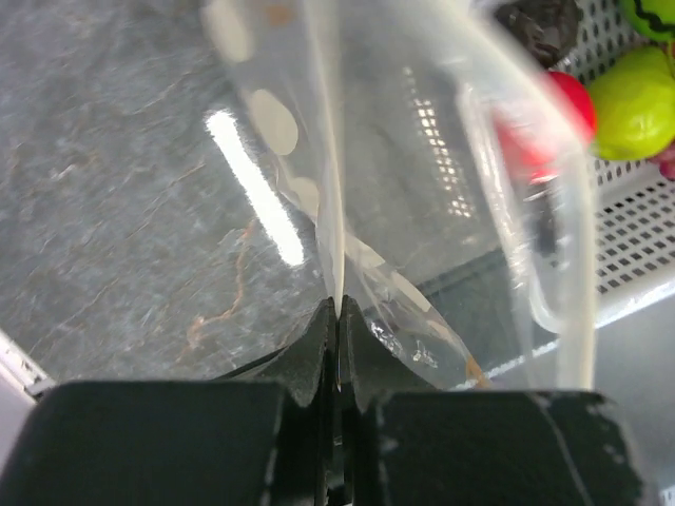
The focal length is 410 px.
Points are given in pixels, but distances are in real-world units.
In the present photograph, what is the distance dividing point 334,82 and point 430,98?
2.98 inches

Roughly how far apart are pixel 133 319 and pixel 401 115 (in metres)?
0.293

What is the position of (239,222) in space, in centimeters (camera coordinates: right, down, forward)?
(-8.8, -2.7, 35.1)

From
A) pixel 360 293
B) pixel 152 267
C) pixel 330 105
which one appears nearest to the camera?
pixel 330 105

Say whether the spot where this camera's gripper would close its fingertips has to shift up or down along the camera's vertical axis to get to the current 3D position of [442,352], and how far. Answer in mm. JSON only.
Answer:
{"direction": "down", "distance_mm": 84}

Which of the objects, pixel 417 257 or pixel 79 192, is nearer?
pixel 79 192

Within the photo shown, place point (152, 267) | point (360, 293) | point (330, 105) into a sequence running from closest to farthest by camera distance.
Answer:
1. point (330, 105)
2. point (152, 267)
3. point (360, 293)

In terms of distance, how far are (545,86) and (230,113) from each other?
0.750 feet

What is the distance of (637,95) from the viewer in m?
0.285

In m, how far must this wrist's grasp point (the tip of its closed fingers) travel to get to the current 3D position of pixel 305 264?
0.228

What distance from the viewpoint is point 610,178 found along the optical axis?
1.244 feet

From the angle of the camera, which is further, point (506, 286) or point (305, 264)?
point (506, 286)

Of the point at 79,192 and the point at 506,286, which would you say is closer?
the point at 79,192

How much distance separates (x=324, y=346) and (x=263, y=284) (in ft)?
0.932

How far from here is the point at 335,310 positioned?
13.4 centimetres

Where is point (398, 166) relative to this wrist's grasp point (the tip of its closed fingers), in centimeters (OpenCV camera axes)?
(4.7, -9.2, 19.4)

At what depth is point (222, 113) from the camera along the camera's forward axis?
316 millimetres

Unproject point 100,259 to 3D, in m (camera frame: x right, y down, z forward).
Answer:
(-0.205, 0.004, 0.345)

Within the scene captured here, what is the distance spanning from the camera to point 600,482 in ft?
0.096

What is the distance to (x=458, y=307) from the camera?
41.4 centimetres

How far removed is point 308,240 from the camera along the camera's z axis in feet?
1.200

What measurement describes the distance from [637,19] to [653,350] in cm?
37.6

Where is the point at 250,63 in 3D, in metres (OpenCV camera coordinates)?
(-0.069, -0.141, 0.304)

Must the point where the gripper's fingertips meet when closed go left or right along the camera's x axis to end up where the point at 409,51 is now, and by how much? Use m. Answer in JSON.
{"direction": "right", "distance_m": 0.050}

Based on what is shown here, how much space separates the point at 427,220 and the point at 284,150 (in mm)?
138

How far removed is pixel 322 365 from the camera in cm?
8.8

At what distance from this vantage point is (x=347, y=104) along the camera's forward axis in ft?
1.052
